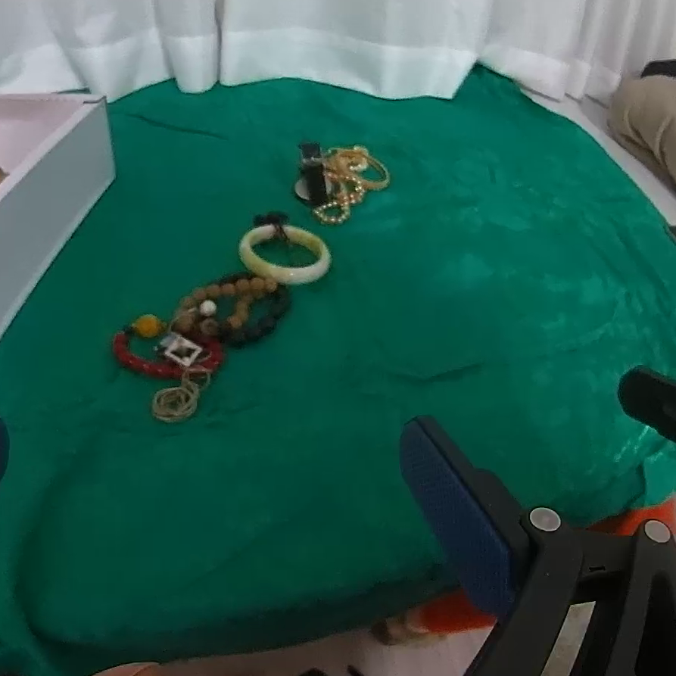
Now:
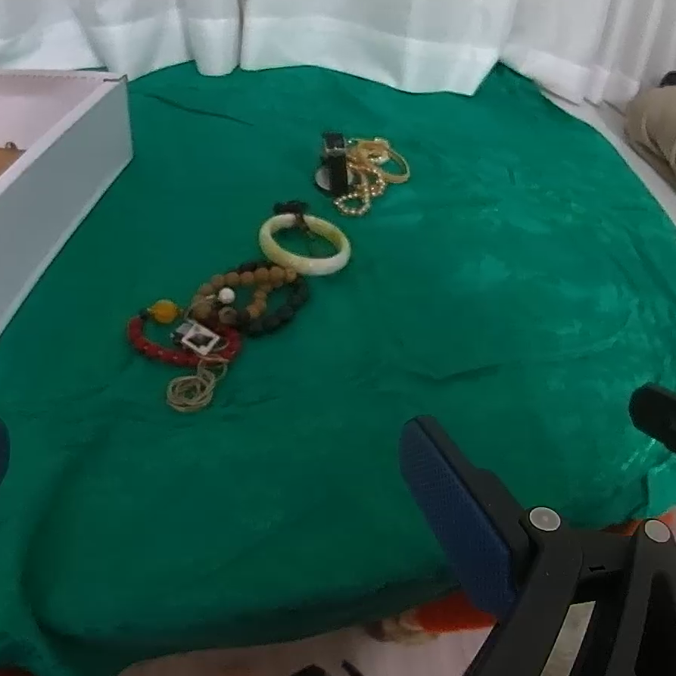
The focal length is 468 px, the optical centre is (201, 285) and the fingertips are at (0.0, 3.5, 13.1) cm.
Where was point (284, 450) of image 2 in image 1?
[268, 454]
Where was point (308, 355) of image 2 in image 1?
[291, 361]
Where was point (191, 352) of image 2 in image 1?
[175, 364]
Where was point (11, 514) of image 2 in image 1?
[4, 524]
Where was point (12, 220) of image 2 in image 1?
out of view
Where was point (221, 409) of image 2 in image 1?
[206, 418]
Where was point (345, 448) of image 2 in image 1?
[330, 450]
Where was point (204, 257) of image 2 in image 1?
[186, 269]
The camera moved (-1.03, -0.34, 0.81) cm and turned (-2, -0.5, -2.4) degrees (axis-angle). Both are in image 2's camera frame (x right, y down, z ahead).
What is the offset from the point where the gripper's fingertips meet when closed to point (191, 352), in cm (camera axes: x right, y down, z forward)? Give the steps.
Match in image 1: (175, 364)
Lens distortion: small
With the camera's turn undone = (175, 364) rotated by (2, 0.5, 2.4) degrees = (176, 346)
Parallax in x = 176 - 191 = -15 px
Pixels from centre = 176 - 201 = -25 px
Depth = (focal length * move right - pixels from centre * move ahead) / parallax = (468 * (-1.03) - (-25) * 0.81) / (-15) = (-482.04 - (-20.25)) / (-15) = -461.79 / (-15) = 30.8 cm
Right of the camera = (x - centre x) * depth / focal length = (191 - 201) * 30.8 / 468 = -0.7 cm
Down from the camera = (y - centre y) * depth / focal length = (352 - 285) * 30.8 / 468 = 4.4 cm
Offset = (right, down, depth) - fingertips = (-0.7, 4.4, 30.8) - (0.0, 3.5, 13.1) = (-0.7, 0.9, 17.7) cm
Is that point where the fingertips would close? no
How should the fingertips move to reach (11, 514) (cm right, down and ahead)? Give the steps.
Match in image 1: (4, 524)
Lens distortion: too large to triangulate
Estimated depth ~ 23.6 cm
Right of the camera ~ -11.2 cm
Down from the camera ~ 13.5 cm
Offset = (right, down, depth) - fingertips = (-11.2, 13.5, 23.6) - (0.0, 3.5, 13.1) = (-11.2, 10.0, 10.5) cm
Is that point where the fingertips would close? no
